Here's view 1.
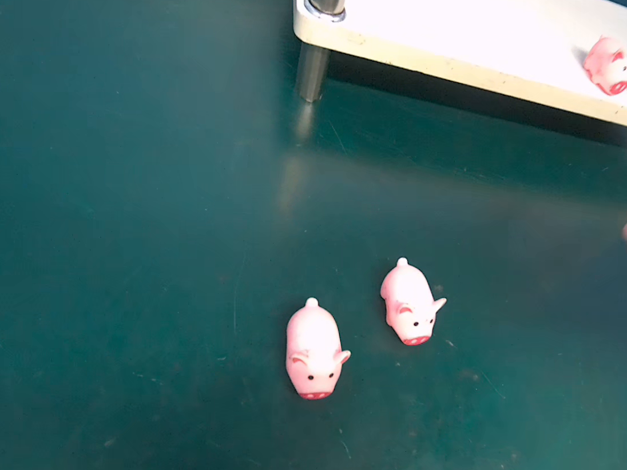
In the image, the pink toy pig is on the right.
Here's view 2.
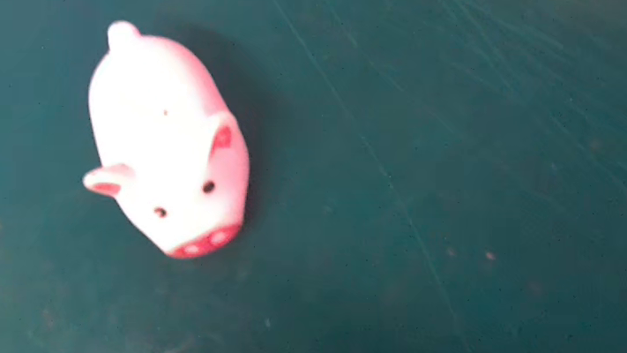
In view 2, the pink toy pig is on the left.
